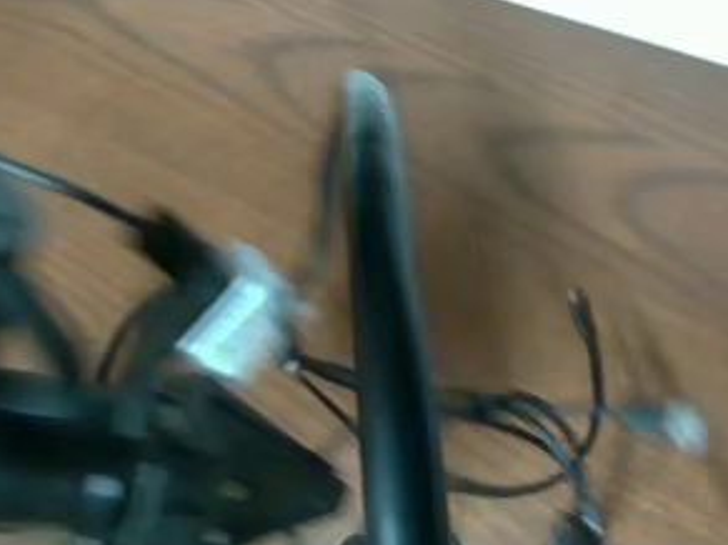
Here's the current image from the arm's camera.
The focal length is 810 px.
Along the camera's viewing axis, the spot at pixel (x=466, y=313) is 50.6 cm out.
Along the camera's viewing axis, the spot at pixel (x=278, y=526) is 33.8 cm out.
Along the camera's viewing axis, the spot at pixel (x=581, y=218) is 50.6 cm out.
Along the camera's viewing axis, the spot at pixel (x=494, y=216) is 52.4 cm out.
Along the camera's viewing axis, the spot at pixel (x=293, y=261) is 55.5 cm out.
